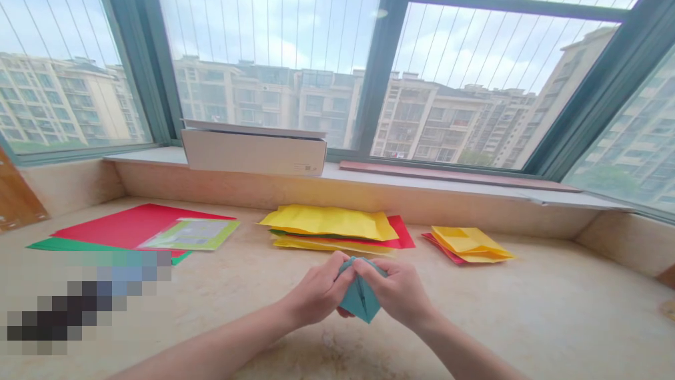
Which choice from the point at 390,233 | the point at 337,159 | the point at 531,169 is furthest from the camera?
the point at 531,169

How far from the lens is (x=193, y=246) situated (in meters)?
0.43

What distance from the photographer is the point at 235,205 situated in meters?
0.68

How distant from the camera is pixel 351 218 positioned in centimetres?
57.2

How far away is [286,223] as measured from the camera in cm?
49.2

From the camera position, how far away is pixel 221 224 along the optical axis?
1.801 feet

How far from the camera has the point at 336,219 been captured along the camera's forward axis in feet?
1.81

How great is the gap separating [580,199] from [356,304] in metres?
0.81

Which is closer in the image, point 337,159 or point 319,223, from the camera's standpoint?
point 319,223

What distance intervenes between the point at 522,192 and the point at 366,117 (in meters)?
0.59

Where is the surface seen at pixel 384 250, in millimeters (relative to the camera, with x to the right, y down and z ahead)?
(105, 181, 465)

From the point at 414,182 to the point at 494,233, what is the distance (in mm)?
335

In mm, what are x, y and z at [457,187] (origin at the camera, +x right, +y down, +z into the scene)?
(364, -8, 658)

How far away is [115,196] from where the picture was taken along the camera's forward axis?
63.7cm

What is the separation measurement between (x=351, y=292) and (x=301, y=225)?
251mm

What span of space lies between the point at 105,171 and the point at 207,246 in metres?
0.48

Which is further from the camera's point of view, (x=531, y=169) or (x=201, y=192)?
(x=531, y=169)

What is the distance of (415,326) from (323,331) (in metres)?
0.13

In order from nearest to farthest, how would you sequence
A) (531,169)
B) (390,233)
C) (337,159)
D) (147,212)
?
1. (390,233)
2. (147,212)
3. (337,159)
4. (531,169)

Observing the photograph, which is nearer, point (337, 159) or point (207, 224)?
point (207, 224)

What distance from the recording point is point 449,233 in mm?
593

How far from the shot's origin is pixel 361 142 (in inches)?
33.10

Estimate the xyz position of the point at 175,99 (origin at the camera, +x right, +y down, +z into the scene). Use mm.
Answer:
(-577, -423, 764)
